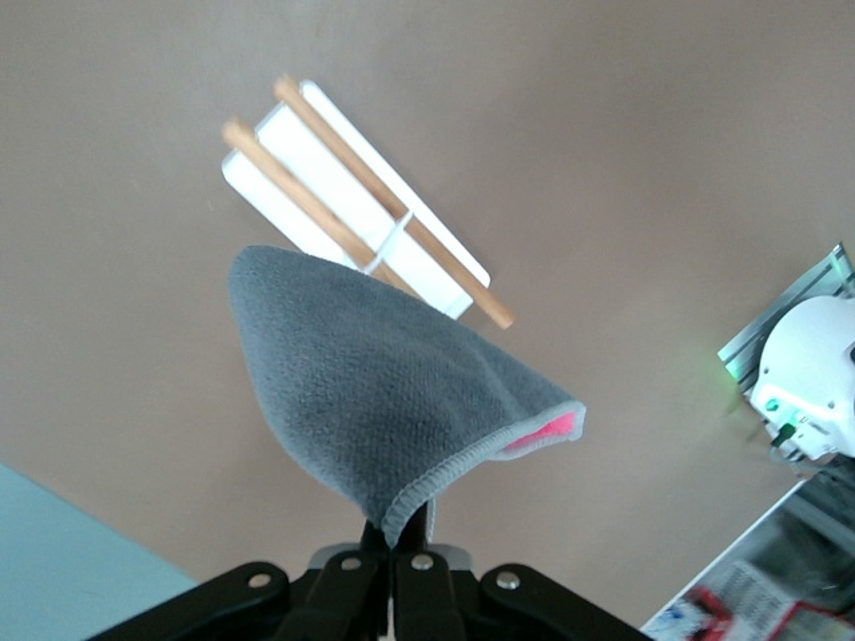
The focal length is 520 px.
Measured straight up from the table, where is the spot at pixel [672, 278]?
about 0.0 inches
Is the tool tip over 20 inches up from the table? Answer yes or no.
no
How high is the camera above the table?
about 18.4 inches
